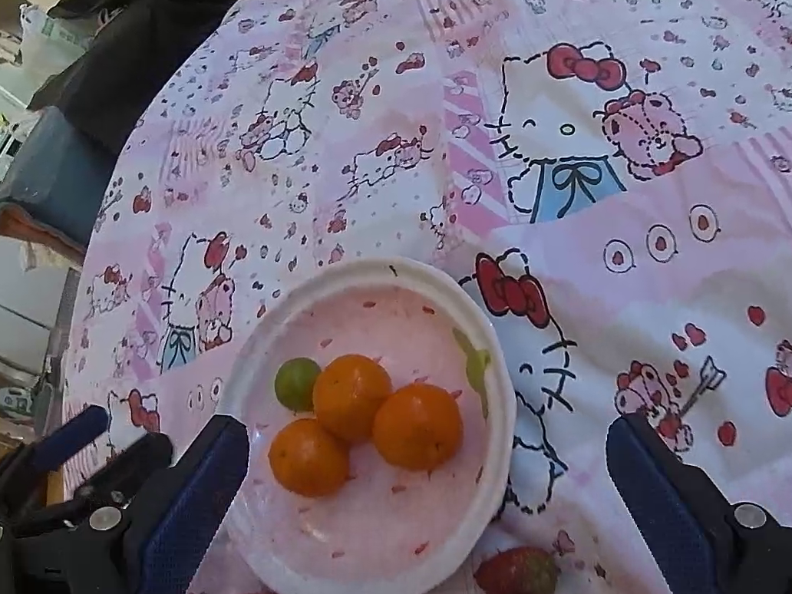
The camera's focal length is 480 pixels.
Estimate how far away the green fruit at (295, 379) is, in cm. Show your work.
Real size ≈ 3.2 cm
Endpoints: (289, 410), (301, 357)
Size in the image = √((301 - 289)² + (410 - 357)²) = 54 px
Distance from the camera = focal length · real size / size in the image = 480 · 3.2 / 54 = 28.4 cm
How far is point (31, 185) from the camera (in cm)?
42.1
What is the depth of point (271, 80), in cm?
47.9
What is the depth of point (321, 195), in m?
0.34
